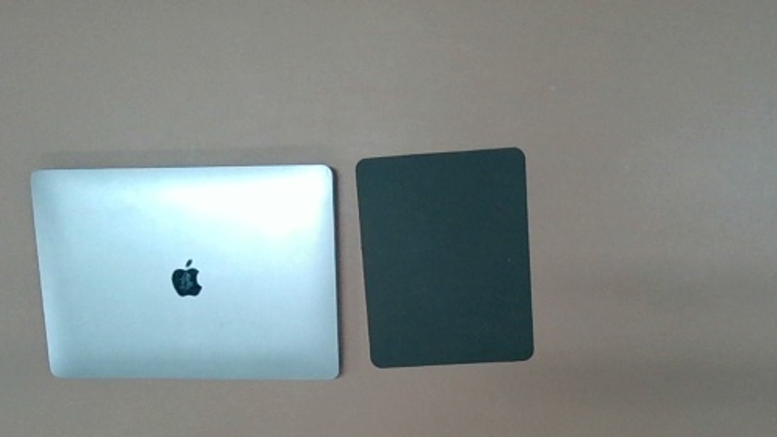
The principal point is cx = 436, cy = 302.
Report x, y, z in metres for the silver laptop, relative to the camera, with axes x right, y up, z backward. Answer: (-0.252, 0.029, -0.603)
